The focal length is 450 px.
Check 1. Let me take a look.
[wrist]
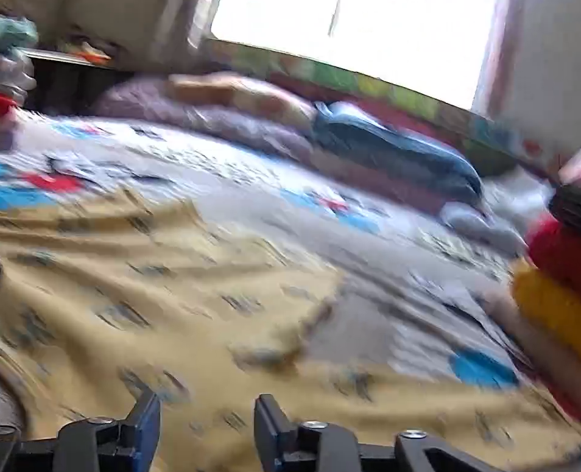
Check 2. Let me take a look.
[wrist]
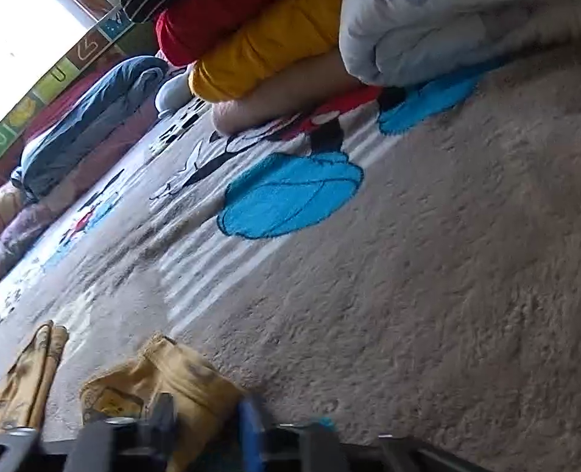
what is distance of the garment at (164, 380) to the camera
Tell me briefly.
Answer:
Around 15.0 cm.
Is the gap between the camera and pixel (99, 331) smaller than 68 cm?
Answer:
Yep.
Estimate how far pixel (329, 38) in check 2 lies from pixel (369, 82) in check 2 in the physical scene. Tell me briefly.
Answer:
Just about 7.1 cm.
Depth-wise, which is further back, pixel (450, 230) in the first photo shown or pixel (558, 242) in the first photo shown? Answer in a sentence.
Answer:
The more distant is pixel (450, 230) in the first photo shown.
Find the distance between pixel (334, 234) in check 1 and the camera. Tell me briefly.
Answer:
Roughly 59.9 cm from the viewpoint.
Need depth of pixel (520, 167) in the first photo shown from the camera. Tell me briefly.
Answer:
165.4 cm.
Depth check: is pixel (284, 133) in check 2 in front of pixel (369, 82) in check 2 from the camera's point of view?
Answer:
Nope.
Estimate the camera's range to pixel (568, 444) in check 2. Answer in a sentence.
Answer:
Pixel (568, 444) in check 2 sits about 7.7 cm away.
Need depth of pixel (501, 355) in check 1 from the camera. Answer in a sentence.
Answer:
That's 38.1 cm.
